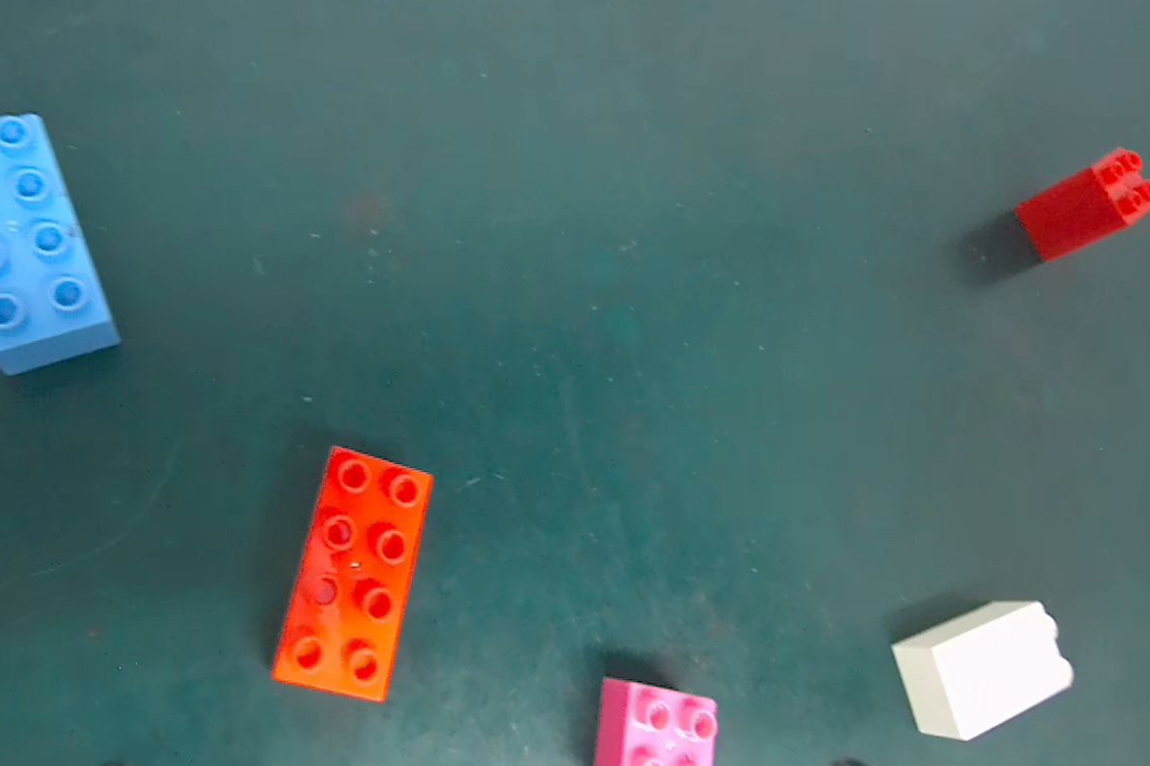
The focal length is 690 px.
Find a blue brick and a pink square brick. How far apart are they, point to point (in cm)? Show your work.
Blue brick: pixel (20, 257), depth ~ 18.9 cm
Pink square brick: pixel (661, 726), depth ~ 20.8 cm
Offset in the image plane ~ 22.3 cm
Depth offset = 20.8 - 18.9 = 1.9 cm
Total distance = sqrt(offset in the image plane**2 + depth offset**2) = sqrt(22.3**2 + 1.9**2) = 22.4 cm
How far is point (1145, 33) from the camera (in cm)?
44.3
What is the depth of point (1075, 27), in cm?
41.8
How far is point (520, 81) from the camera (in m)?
0.277
